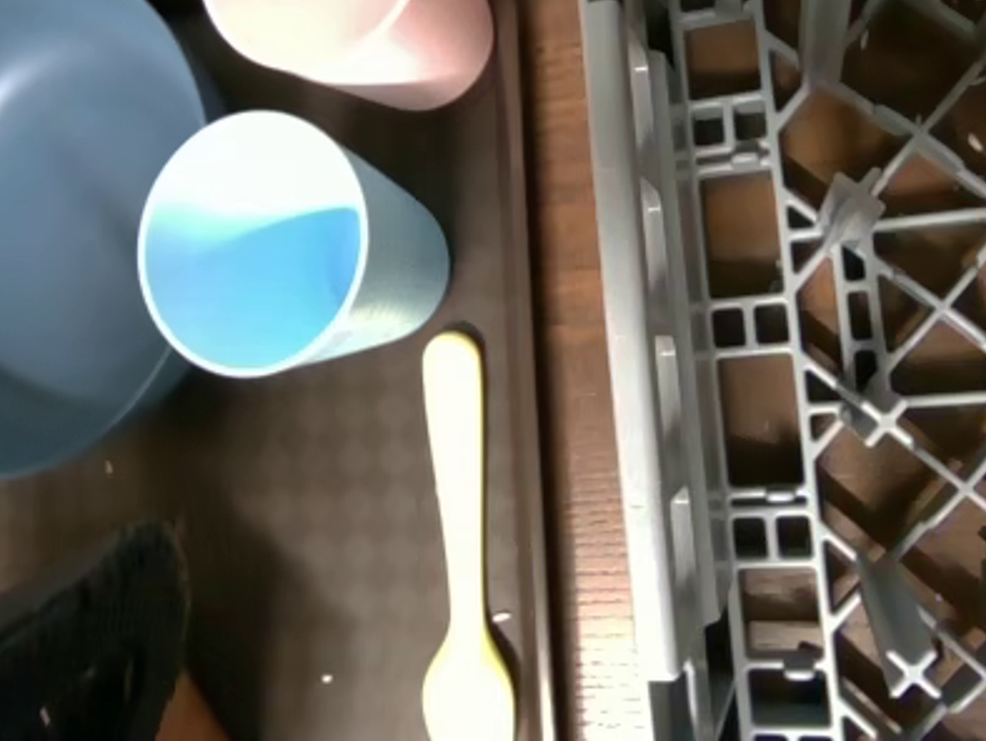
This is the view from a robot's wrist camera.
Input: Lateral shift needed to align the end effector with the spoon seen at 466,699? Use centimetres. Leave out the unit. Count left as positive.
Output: +3.6
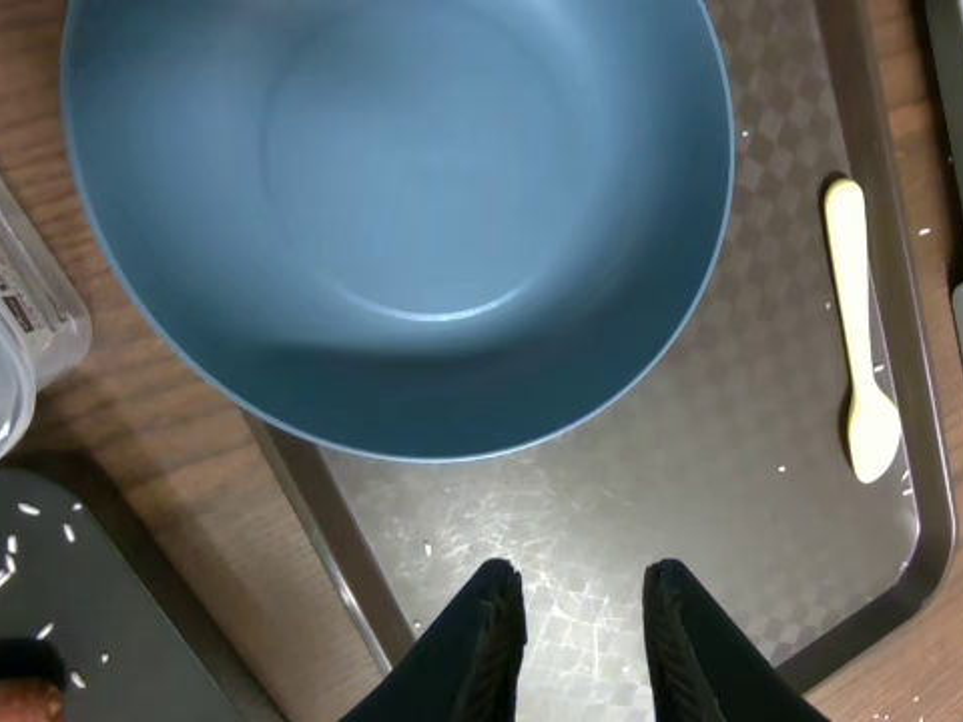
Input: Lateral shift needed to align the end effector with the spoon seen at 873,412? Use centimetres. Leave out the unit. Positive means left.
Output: -15.4
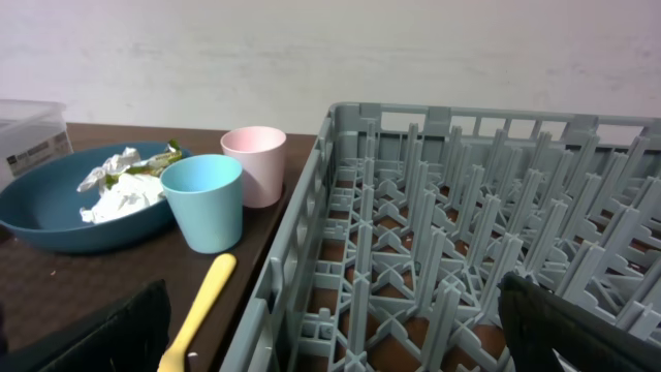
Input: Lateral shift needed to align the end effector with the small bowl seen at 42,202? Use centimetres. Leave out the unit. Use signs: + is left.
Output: +33.7
